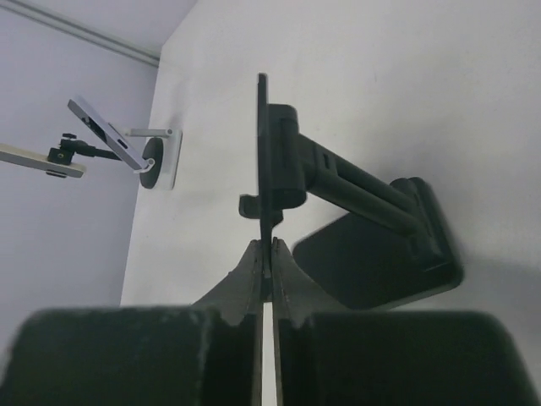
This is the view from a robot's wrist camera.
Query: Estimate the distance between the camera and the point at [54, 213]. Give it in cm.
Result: 77.1 cm.
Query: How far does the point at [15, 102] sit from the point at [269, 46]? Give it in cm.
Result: 65.6 cm.
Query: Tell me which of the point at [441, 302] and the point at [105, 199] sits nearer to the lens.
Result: The point at [441, 302].
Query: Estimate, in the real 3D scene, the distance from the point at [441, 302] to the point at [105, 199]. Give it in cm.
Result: 83.5 cm.
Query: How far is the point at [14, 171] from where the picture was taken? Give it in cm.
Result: 72.6 cm.
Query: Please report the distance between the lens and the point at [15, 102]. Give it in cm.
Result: 72.4 cm.
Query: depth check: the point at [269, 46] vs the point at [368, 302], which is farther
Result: The point at [269, 46].
